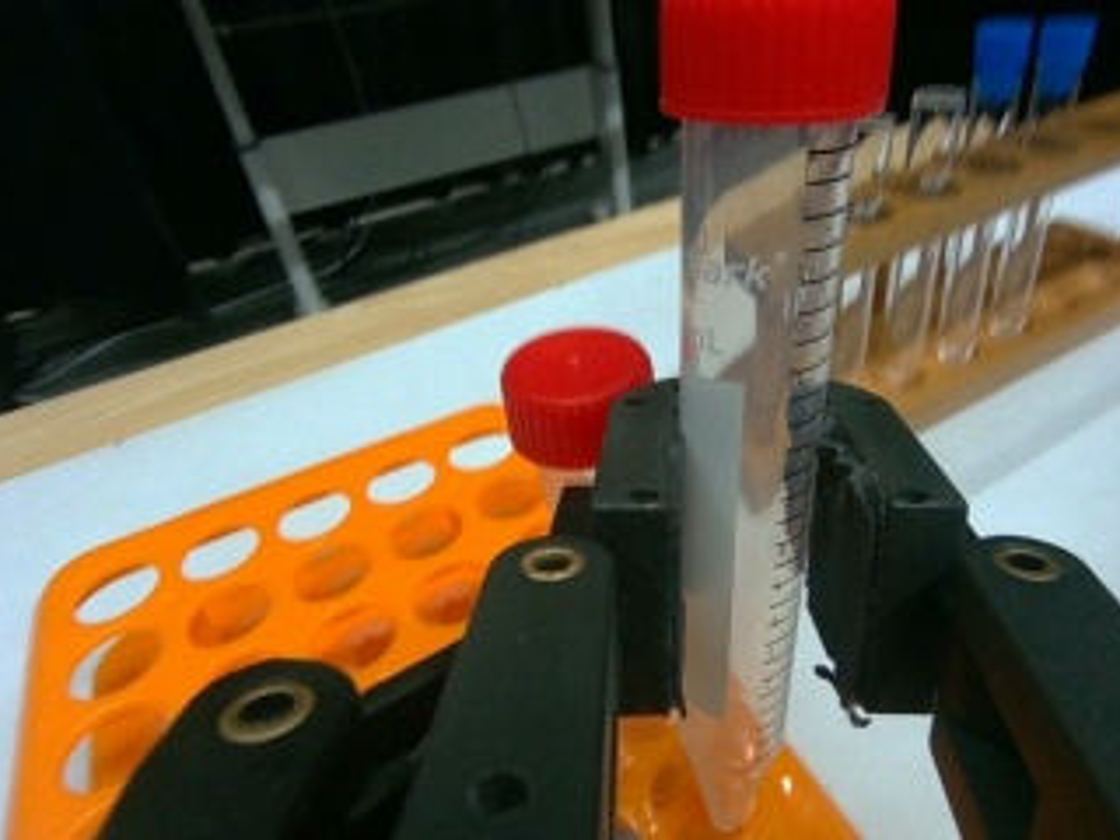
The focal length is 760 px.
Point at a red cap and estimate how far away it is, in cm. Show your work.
Location: (771, 61)
Edge pixels: (663, 63), (887, 63)
Span in the image = 887 - 663 = 224 px
True span ≈ 1.8 cm
Depth = focal length · true span / span in the image = 760 · 1.8 / 224 = 6.1 cm
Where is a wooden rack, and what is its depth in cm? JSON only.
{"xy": [1107, 278], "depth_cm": 32.8}
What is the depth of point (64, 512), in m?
0.272
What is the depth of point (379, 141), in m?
1.559
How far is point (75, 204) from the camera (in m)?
1.372
